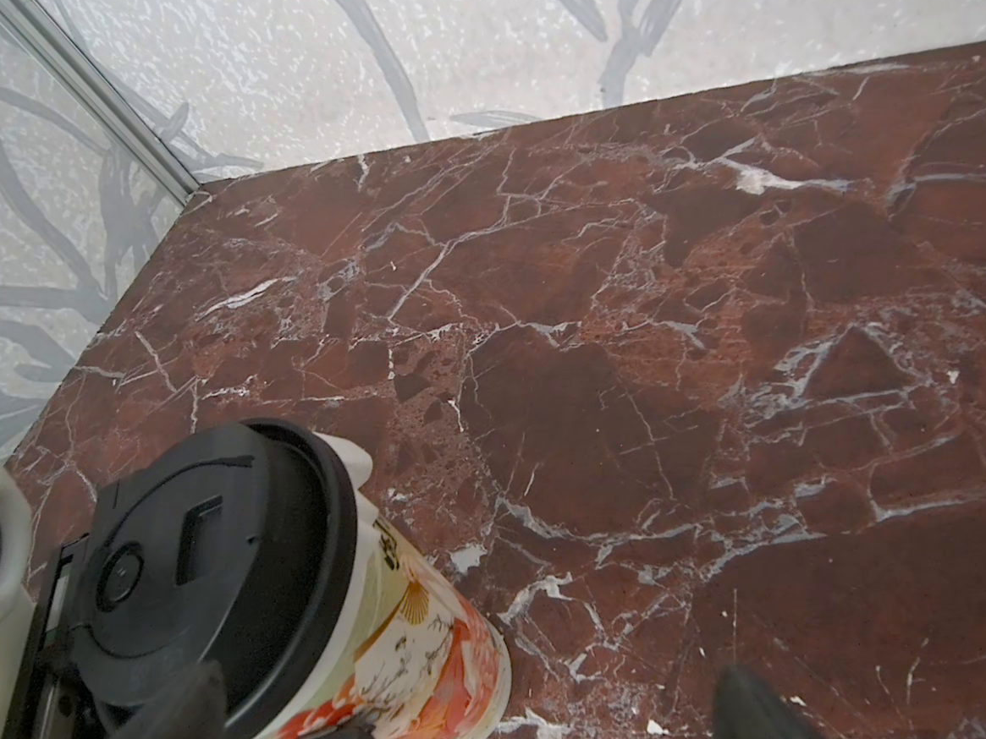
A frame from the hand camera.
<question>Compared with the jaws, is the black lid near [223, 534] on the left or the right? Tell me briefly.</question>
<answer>With the gripper as reference, the black lid near [223, 534] sits to the left.</answer>
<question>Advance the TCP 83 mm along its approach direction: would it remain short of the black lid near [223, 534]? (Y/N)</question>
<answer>N</answer>
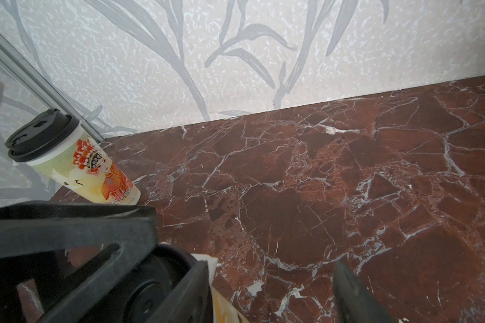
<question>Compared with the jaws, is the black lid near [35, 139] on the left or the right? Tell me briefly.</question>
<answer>With the gripper as reference, the black lid near [35, 139] sits to the left.</answer>
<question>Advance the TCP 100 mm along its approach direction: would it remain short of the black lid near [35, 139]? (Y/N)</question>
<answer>Y</answer>
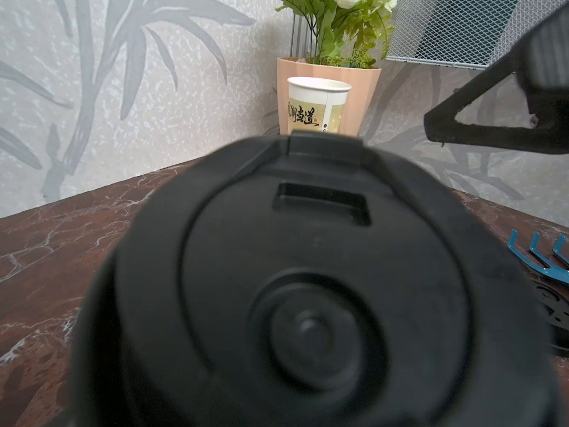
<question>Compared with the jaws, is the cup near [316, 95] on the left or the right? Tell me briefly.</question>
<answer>With the gripper as reference, the cup near [316, 95] sits to the right.</answer>
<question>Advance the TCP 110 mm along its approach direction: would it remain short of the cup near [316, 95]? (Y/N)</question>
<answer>Y</answer>
